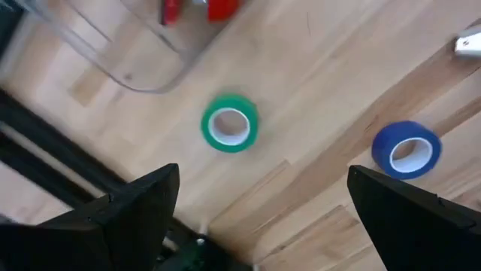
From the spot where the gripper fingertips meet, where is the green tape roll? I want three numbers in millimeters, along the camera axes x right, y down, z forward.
(-23, -54, 140)
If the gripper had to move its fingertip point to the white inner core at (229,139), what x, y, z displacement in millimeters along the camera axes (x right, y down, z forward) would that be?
(-23, -17, 152)
